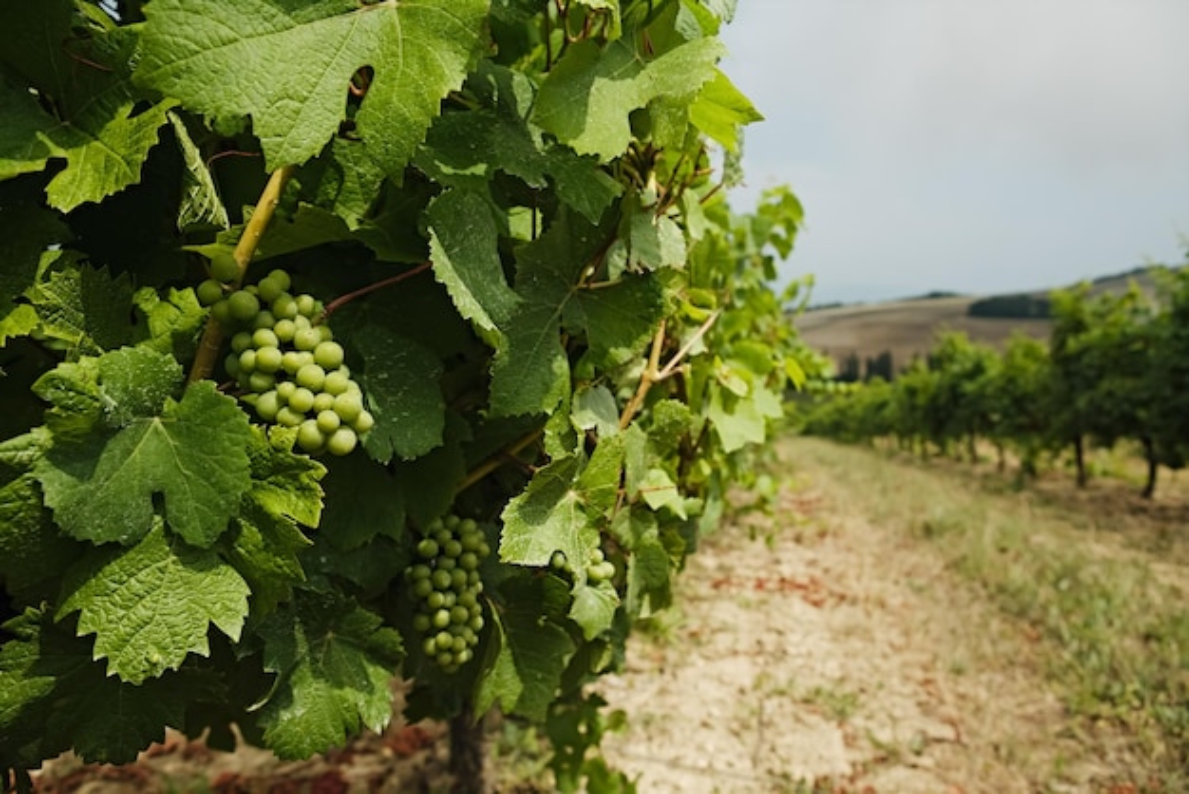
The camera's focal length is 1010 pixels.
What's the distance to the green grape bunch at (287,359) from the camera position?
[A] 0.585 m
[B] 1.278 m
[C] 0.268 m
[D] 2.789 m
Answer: [A]
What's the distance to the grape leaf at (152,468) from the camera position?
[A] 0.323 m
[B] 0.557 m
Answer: [B]
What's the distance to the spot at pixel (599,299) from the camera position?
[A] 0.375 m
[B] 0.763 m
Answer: [B]
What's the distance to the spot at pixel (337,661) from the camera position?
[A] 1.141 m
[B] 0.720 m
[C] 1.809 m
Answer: [B]
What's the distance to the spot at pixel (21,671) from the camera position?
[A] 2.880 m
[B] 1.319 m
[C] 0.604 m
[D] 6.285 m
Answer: [C]
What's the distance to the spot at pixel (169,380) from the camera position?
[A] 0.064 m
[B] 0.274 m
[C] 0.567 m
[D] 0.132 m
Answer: [C]
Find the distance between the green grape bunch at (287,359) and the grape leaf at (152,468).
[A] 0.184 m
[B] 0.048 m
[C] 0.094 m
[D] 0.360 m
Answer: [C]
